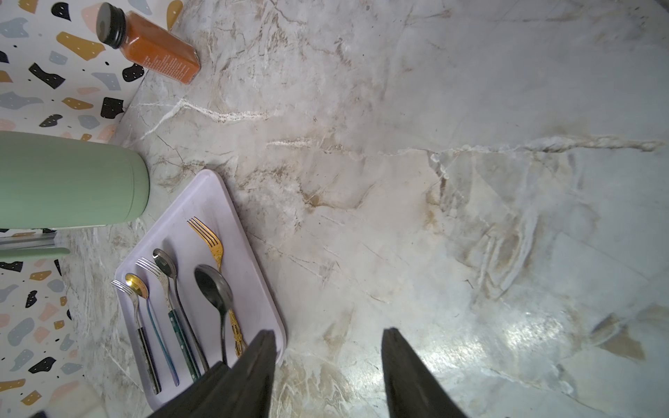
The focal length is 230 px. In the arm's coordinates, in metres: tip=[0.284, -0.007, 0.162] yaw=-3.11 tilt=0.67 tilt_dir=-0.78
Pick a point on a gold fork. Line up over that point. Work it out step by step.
Gold fork: at (200, 228)
Spot straight below the gripper: (406, 265)
Gap right in the image ≈ -0.299 m
Gap up in the image ≈ 0.021 m
Image right, in the arm's axes = (cos(yaw), sin(yaw)) = (cos(-3.11), sin(-3.11)) = (-1.000, -0.032)
Image up, in the arm's axes = (-sin(yaw), cos(yaw)) = (0.032, -1.000)
Move = gap right × image right + gap up × image up = -0.299 × (-1.000, -0.032) + 0.021 × (0.032, -1.000) = (0.300, -0.011) m
Goal = tip + move = (0.284, -0.007) + (0.300, -0.011) = (0.584, -0.018) m
Distance to move = √(0.300² + (-0.011)²) = 0.300 m
Lined up already (within 0.02 m)? 0.300 ≥ 0.02, so no
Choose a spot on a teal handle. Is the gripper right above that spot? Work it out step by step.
Teal handle: at (184, 346)
Spot straight below the gripper: (406, 265)
Gap right in the image ≈ -0.344 m
Gap up in the image ≈ -0.158 m
Image right, in the arm's axes = (cos(yaw), sin(yaw)) = (cos(-3.11), sin(-3.11)) = (-1.000, -0.032)
Image up, in the arm's axes = (-sin(yaw), cos(yaw)) = (0.032, -1.000)
Move = gap right × image right + gap up × image up = -0.344 × (-1.000, -0.032) + (-0.158) × (0.032, -1.000) = (0.339, 0.169) m
Goal = tip + move = (0.284, -0.007) + (0.339, 0.169) = (0.623, 0.162) m
Distance to move = √(0.339² + 0.169²) = 0.379 m
Lined up (within 0.02 m)? 0.379 ≥ 0.02, so no
